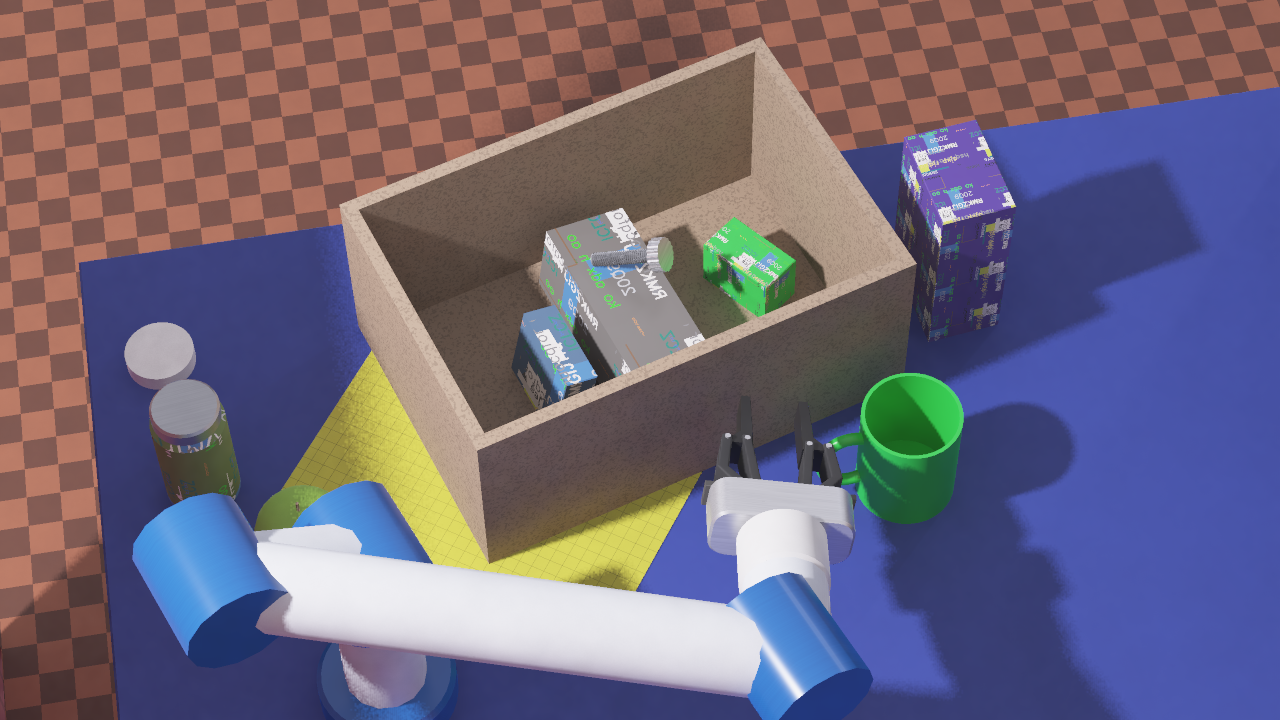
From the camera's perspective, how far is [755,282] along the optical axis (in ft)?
8.09

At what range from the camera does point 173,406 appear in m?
2.32

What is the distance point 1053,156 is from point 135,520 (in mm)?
853

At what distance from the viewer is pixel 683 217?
256.2 centimetres

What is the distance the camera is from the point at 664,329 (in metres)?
2.41

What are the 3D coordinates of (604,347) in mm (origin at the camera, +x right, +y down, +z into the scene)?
(-29, -10, 2418)

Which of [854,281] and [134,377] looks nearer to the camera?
[854,281]

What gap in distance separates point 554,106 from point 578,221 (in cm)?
101.7

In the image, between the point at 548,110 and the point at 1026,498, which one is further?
the point at 548,110

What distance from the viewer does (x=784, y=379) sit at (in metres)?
2.37

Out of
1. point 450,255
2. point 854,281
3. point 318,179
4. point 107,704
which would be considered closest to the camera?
point 854,281

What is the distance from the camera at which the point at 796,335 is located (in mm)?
2324

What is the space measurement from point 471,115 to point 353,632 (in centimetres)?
150.1

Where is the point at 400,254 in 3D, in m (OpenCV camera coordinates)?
(-0.196, -0.086, 2.434)

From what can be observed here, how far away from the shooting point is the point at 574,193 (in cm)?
248.3

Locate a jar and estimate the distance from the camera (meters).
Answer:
(193, 441), 2.309 meters

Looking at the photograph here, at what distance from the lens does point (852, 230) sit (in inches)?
94.45

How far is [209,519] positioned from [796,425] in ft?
1.61
